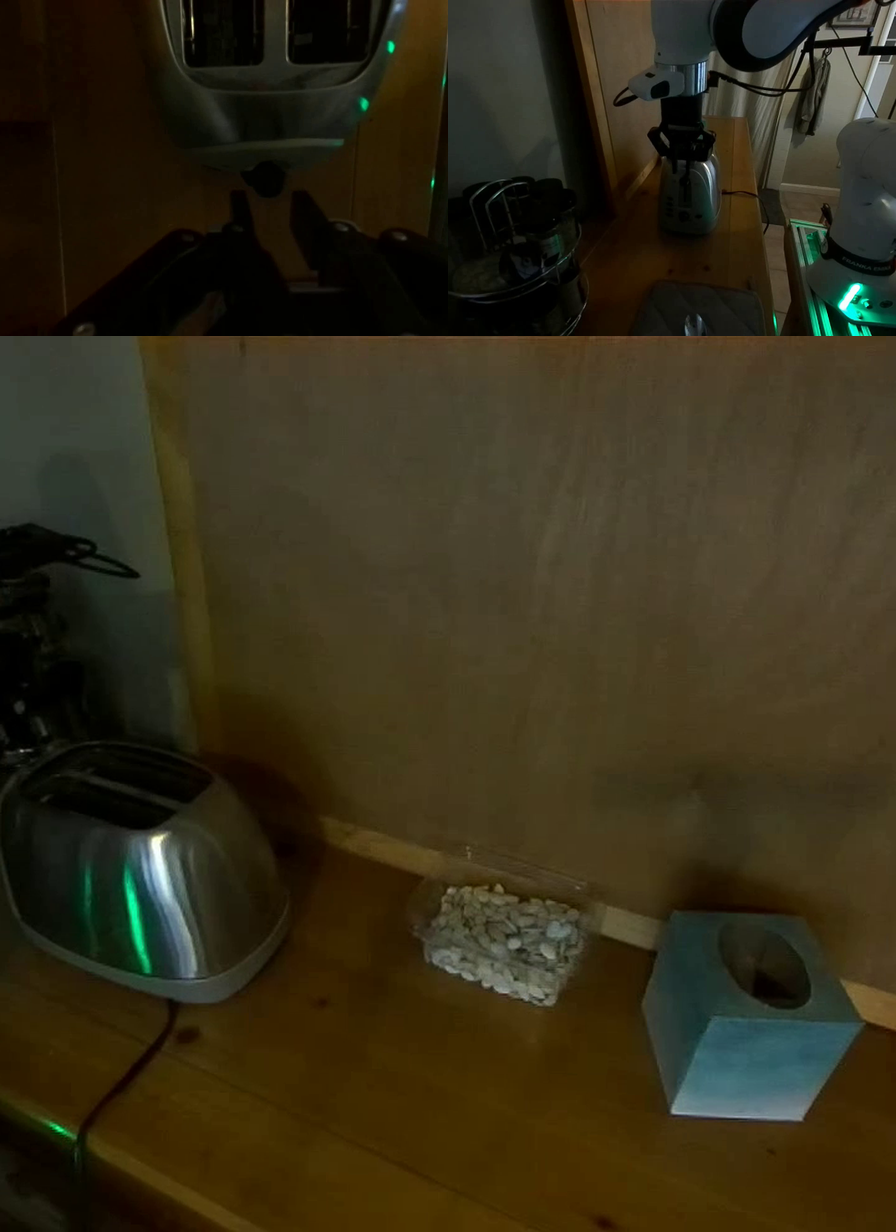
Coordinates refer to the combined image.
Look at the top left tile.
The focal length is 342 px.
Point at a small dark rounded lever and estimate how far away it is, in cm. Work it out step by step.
Pixel: (266, 179)
Edge pixels: (254, 189), (278, 165)
Apparent span = sqrt((278 - 254)^2 + (189 - 165)^2) = 34 px
True span: about 2.0 cm
Distance = focal length * true span / apparent span = 342 * 2.0 / 34 = 20.1 cm
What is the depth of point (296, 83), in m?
0.165
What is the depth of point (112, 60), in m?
0.325
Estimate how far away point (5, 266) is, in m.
0.355
